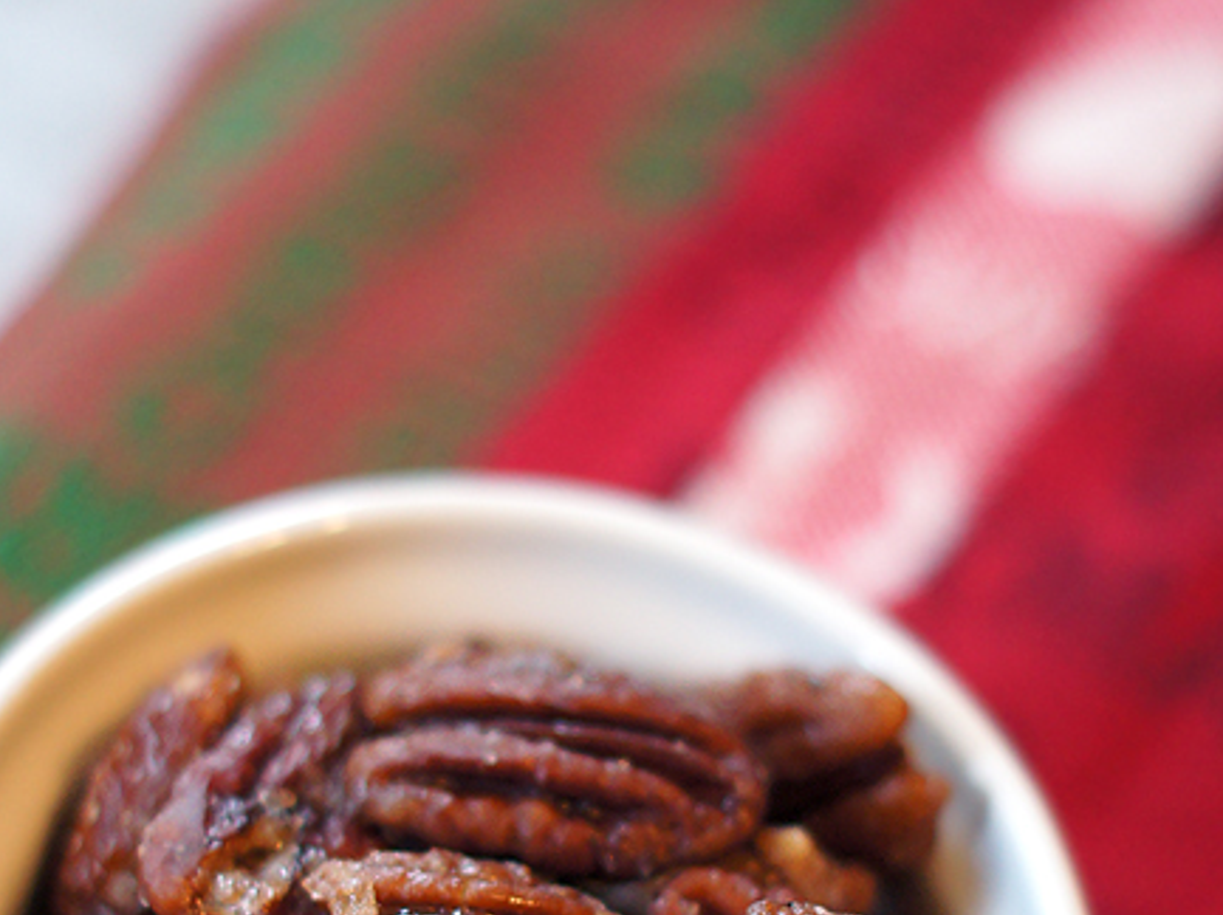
The camera is separated from the candied pecan @ 549,766 by 231 millimetres.
Relative to the camera, the spot at 218,792 sits at a depth of 231 millimetres.
The spot at 278,571 is at a depth of 257 millimetres.
The estimated distance from the candied pecan @ 549,766 to the spot at 49,803 is 43 millimetres.
Relative to the camera, the spot at 4,913 sits at a depth of 242 millimetres.
From the lens, the spot at 49,803 is about 246 millimetres away.
Measured point to point, the spot at 4,913 and the spot at 278,571 are 38 millimetres apart.
